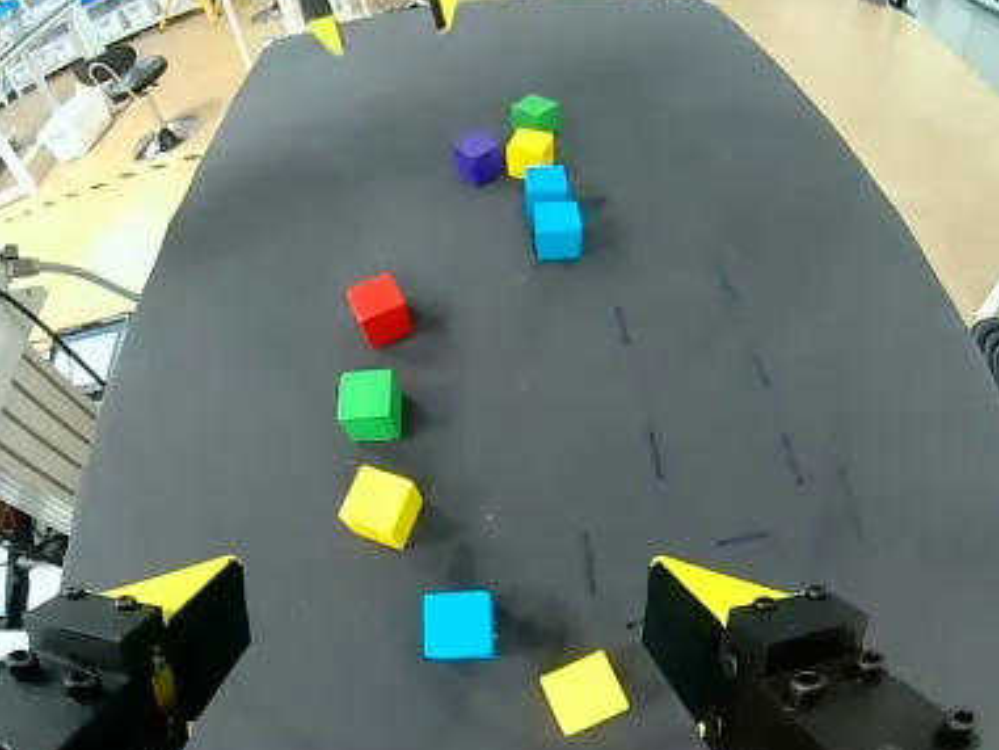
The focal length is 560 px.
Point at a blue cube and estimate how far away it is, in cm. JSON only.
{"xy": [457, 614], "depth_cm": 23.1}
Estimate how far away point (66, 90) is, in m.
2.917
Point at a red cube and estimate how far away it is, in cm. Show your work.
Location: (376, 300)
Edge pixels: (367, 281), (396, 340)
Size in the image = √((396 - 367)² + (340 - 281)²) = 66 px
Actual size ≈ 4.2 cm
Distance from the camera = focal length × actual size / size in the image = 560 × 4.2 / 66 = 35.6 cm
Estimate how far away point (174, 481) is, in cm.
31.9
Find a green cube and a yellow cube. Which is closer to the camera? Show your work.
Green cube: pixel (371, 392), depth ≈ 30.3 cm
Yellow cube: pixel (381, 507), depth ≈ 26.5 cm
Compare the depths: 26.5 < 30.3
Closer: yellow cube
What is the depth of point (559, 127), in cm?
47.0
